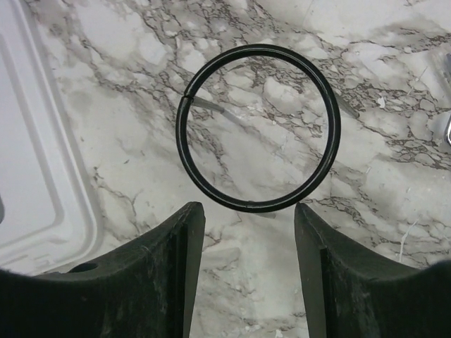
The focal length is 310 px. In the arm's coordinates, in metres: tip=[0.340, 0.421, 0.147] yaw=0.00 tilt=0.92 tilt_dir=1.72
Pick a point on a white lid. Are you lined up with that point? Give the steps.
White lid: pixel (27, 208)
Where the gripper would land, going straight down: (280, 196)
Gap right in the picture ≈ -0.255 m
Gap up in the picture ≈ -0.012 m
Picture right, in the arm's axes = (cos(yaw), sin(yaw)) = (cos(0.00), sin(0.00)) = (1.000, 0.000)
Picture up, in the arm's axes = (-sin(yaw), cos(yaw)) = (0.000, 1.000)
Move = gap right × picture right + gap up × picture up = -0.255 × (1.000, 0.000) + (-0.012) × (0.000, 1.000) = (-0.255, -0.012) m
Target = tip + move = (0.340, 0.421) + (-0.255, -0.012) = (0.085, 0.409) m
Distance to move = √((-0.255)² + (-0.012)²) = 0.255 m
Lined up (within 0.02 m)? 0.255 ≥ 0.02, so no
